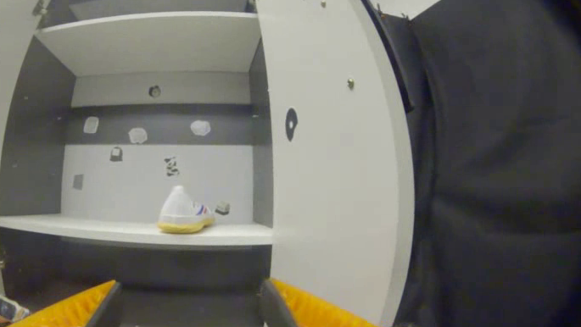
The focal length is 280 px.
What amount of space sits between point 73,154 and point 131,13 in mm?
474

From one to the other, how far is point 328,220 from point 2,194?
1.687ft

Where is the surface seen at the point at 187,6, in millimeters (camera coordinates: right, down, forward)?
(-226, -480, 574)

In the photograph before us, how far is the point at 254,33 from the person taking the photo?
530 millimetres

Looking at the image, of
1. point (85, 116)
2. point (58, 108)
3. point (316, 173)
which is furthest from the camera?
point (85, 116)

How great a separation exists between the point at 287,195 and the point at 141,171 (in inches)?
16.92

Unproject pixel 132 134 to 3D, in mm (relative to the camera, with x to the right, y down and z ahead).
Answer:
(-383, -87, 584)

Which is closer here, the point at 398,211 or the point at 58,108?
the point at 398,211

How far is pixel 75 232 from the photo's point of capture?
0.924ft

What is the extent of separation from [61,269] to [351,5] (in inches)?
30.30

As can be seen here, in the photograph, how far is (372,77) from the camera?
6.75 inches

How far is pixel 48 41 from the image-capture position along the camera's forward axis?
36.5cm

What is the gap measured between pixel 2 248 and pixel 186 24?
1.991 feet

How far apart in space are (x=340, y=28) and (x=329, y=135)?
104 mm

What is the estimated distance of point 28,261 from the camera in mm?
303

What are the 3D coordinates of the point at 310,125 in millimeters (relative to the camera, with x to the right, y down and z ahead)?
(22, -42, 274)

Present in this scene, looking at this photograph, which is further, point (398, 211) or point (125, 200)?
point (125, 200)

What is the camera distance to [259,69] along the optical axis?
546mm

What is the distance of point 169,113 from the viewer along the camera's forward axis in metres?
0.62

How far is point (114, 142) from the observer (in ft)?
1.85

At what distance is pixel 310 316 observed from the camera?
10.8 centimetres

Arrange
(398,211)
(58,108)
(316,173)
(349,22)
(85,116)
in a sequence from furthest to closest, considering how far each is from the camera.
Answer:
(85,116) → (58,108) → (316,173) → (349,22) → (398,211)

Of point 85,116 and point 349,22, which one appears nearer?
point 349,22
